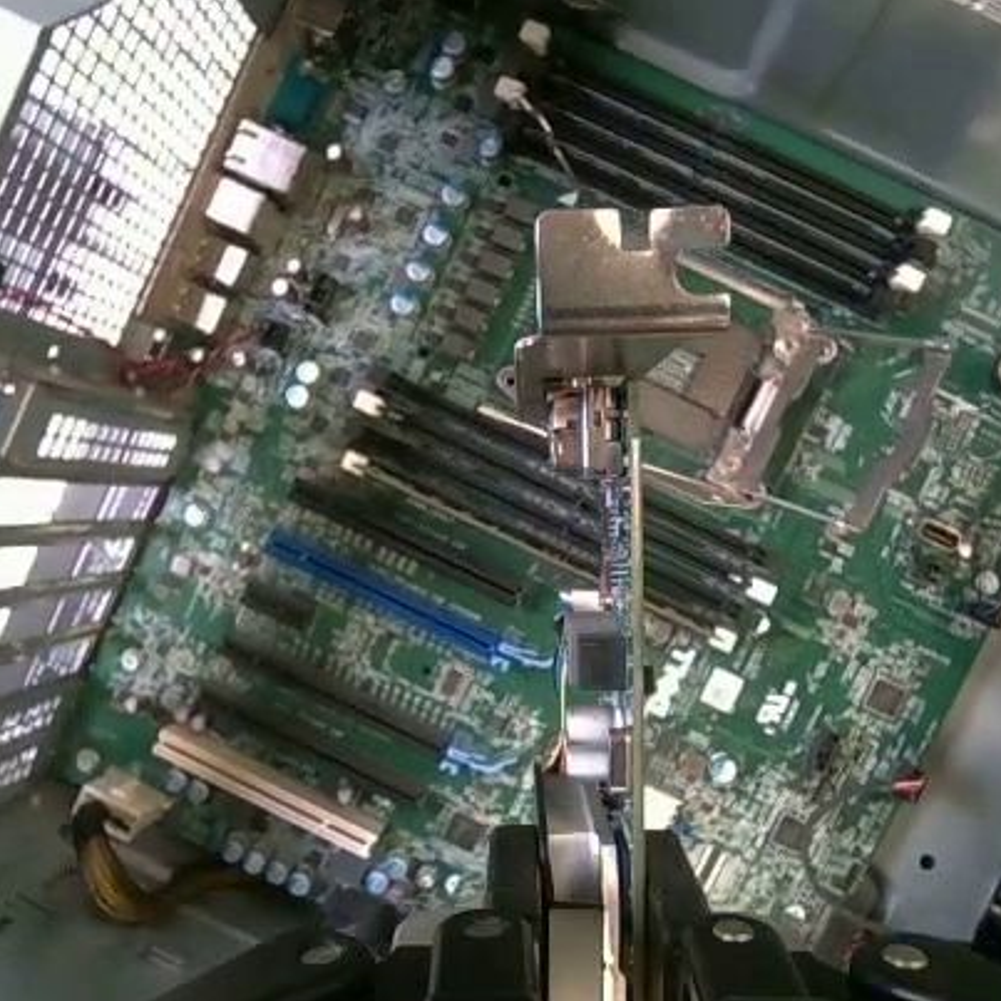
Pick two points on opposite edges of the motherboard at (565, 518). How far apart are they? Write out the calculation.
Actual size ≈ 28.8 cm
Edges: (210, 357), (954, 695)
Size in the image = sqrt((954 - 210)^2 + (695 - 357)^2) = 817 px
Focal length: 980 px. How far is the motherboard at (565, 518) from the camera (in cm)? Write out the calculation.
Depth = focal length * actual size / size in the image = 980 * 28.8 / 817 = 34.5 cm
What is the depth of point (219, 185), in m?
0.319
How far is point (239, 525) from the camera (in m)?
0.353
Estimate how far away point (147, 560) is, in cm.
35.7
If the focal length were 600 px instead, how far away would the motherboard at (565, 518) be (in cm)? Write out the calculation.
Depth = focal length * actual size / size in the image = 600 * 28.8 / 817 = 21.2 cm
